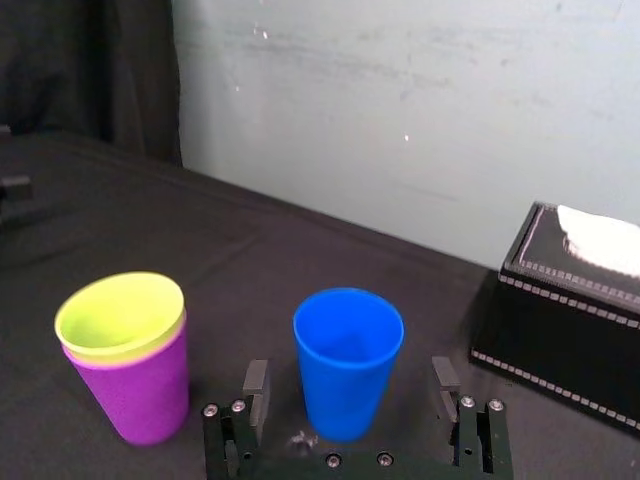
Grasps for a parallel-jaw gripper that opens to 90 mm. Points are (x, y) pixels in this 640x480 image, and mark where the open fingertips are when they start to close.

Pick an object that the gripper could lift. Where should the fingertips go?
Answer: [[49, 377], [206, 322]]

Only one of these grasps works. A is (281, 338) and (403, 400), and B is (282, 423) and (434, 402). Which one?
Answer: A

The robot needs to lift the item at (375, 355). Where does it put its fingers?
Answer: [[276, 349], [414, 367]]

